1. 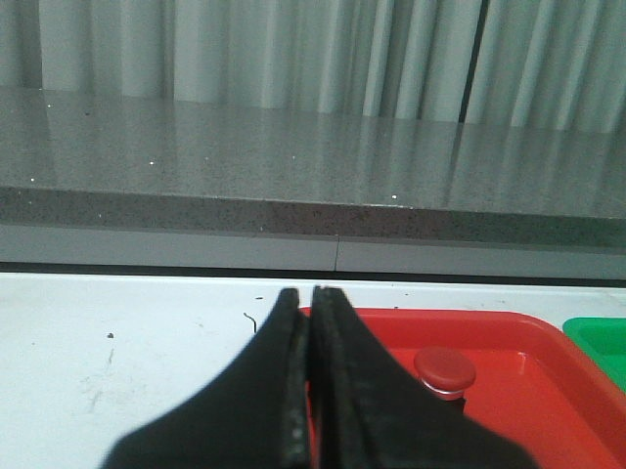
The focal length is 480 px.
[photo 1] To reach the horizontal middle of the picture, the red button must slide left.
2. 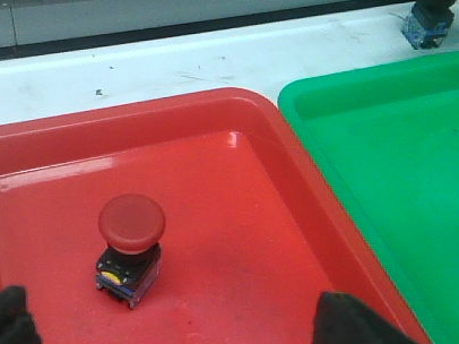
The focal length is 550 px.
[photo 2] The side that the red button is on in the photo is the left.
